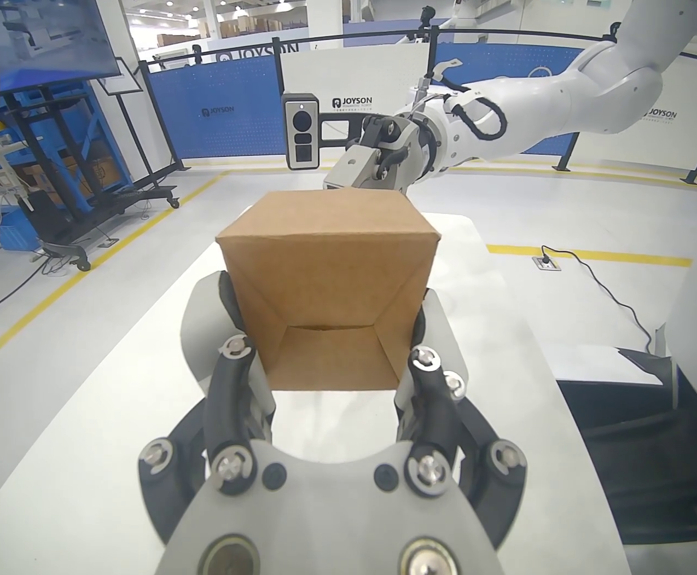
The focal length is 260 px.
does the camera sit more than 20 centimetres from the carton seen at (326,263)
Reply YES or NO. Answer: NO.
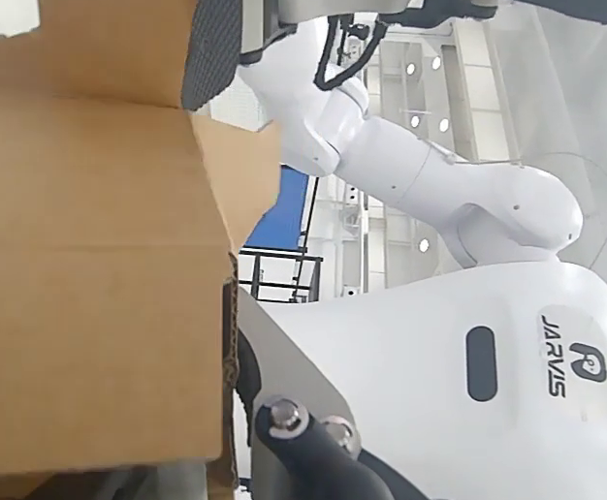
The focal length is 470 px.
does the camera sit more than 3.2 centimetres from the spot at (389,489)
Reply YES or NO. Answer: YES.
